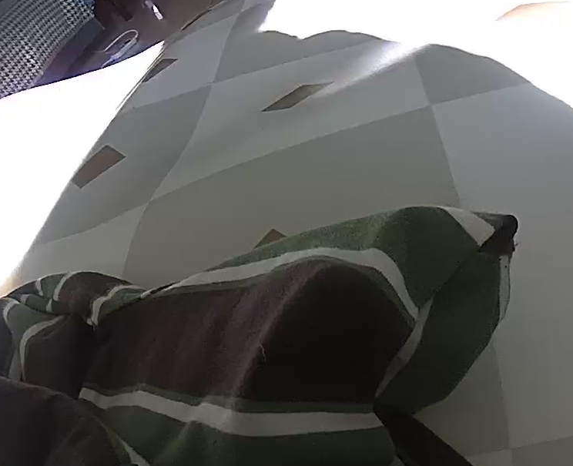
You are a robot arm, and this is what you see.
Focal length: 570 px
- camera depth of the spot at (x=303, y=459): 4.5 inches.
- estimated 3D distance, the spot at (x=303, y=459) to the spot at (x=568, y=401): 3.5 inches.
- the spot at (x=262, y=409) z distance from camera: 4.7 inches.
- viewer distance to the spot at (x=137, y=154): 16.8 inches.
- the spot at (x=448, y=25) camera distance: 15.2 inches.
